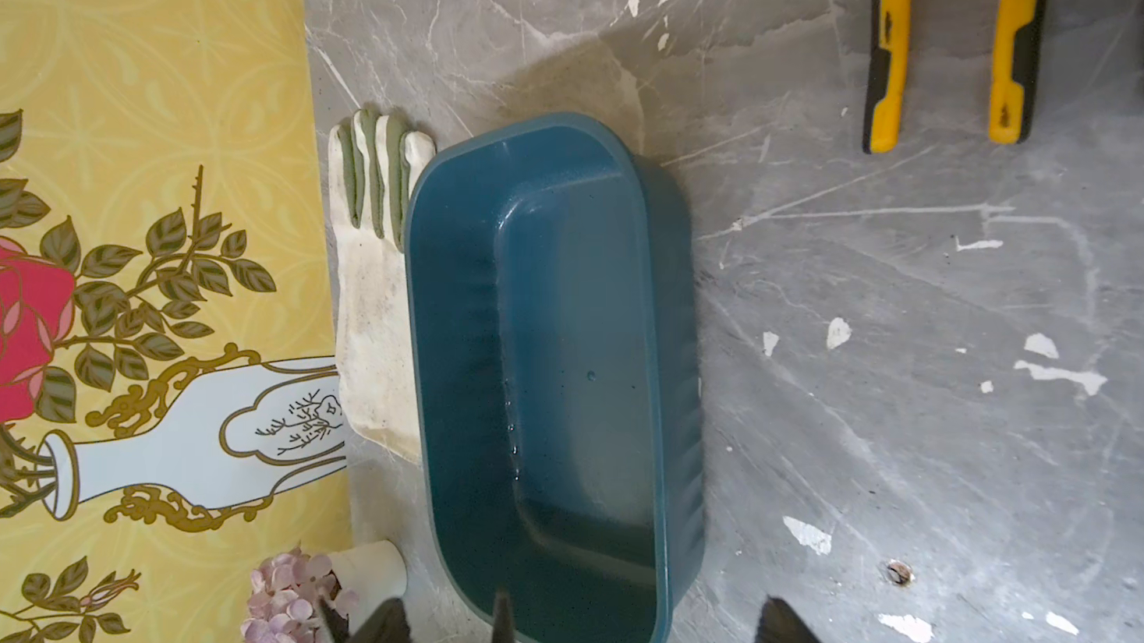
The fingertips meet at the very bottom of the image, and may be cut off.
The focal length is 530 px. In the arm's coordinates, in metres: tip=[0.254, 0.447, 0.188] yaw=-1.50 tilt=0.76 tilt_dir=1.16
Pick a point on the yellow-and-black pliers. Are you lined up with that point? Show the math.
Yellow-and-black pliers: pixel (1011, 77)
Spot straight below the gripper: (837, 410)
Offset right in the picture ≈ 0.047 m
Offset up in the picture ≈ 0.117 m
Picture right, in the arm's axes = (cos(yaw), sin(yaw)) = (cos(-1.50), sin(-1.50)) = (0.071, -0.997)
Picture up, in the arm's axes = (-sin(yaw), cos(yaw)) = (0.997, 0.071)
Move = offset right * picture right + offset up * picture up = 0.047 * (0.071, -0.997) + 0.117 * (0.997, 0.071) = (0.120, -0.039) m
New position = tip + move = (0.254, 0.447) + (0.120, -0.039) = (0.374, 0.408) m
Distance to move = sqrt(0.120^2 + (-0.039)^2) = 0.126 m
Lined up (within 0.02 m)? 0.126 >= 0.02, so no
